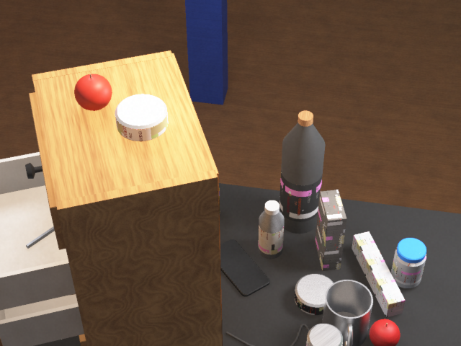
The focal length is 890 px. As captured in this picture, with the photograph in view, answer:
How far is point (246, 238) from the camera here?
195.7 cm

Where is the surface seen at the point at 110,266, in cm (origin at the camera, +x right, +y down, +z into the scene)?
(-19.8, 15.4, 146.6)

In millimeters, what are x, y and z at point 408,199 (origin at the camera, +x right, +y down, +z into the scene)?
(636, 94, 3171)

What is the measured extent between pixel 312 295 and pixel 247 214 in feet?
0.940

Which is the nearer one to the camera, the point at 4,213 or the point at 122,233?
the point at 122,233

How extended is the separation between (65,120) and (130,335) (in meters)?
0.416

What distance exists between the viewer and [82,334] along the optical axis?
1642mm

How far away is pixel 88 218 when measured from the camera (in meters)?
1.371

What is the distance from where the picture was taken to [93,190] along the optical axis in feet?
4.490

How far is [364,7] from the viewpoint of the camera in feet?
13.086

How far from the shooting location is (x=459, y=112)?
3.491 m

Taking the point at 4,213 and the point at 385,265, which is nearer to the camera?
the point at 4,213

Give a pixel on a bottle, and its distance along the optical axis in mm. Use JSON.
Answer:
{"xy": [301, 175], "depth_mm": 1835}

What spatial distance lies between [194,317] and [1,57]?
2.428 meters

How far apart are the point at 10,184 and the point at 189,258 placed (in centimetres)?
41.0

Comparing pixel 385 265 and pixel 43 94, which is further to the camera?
pixel 385 265

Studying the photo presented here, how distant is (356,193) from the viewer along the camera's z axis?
10.473 feet

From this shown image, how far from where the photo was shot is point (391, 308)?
178.8cm
